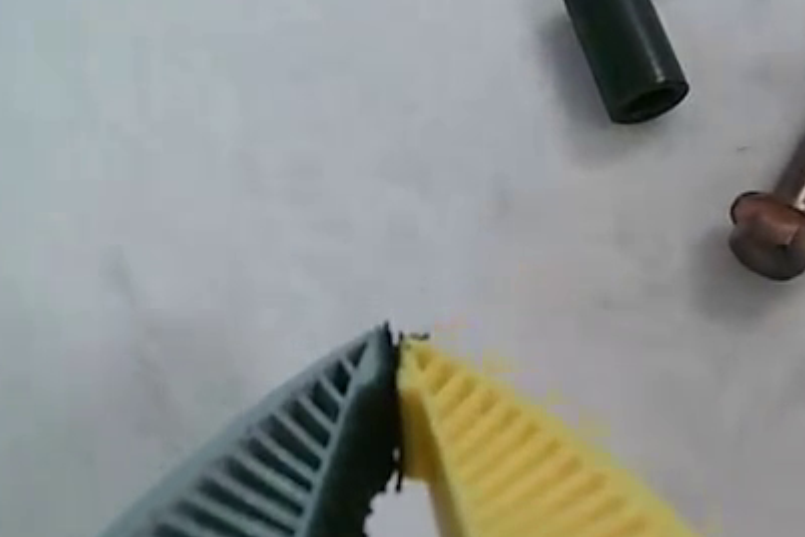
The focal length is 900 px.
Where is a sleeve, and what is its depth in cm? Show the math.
Location: (623, 41)
Endpoints: (583, 55), (661, 24)
Apparent size = sqrt((661 - 583)^2 + (55 - 24)^2) = 84 px
Physical size ≈ 1.8 cm
Depth = focal length * physical size / apparent size = 900 * 1.8 / 84 = 19.3 cm
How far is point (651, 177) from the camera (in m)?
0.20
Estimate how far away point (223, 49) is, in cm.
21.9
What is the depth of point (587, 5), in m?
0.20
